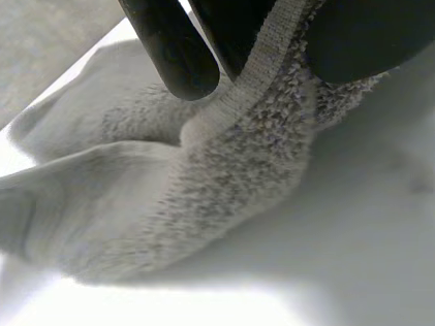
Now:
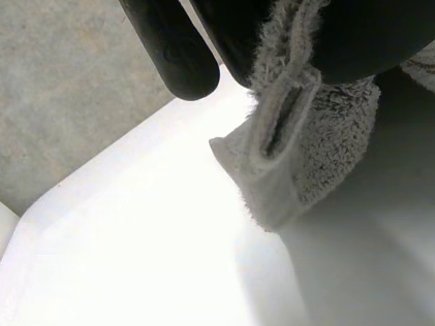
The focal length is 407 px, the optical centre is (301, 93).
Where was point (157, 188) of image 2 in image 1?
out of view
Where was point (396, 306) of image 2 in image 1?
out of view
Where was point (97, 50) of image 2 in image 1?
out of view
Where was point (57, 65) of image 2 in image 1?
out of view
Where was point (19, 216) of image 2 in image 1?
out of view
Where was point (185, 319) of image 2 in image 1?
out of view
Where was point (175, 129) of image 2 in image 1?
out of view
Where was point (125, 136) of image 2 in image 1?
out of view
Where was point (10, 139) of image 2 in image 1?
out of view
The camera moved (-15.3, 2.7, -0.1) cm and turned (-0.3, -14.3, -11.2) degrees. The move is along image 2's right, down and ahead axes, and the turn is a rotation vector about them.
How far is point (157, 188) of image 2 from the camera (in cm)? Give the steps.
Same point in image 1: out of view, so can't triangulate
Estimated depth ≈ 44.0 cm
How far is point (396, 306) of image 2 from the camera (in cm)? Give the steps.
Same point in image 1: out of view, so can't triangulate
Estimated depth ≈ 19.3 cm
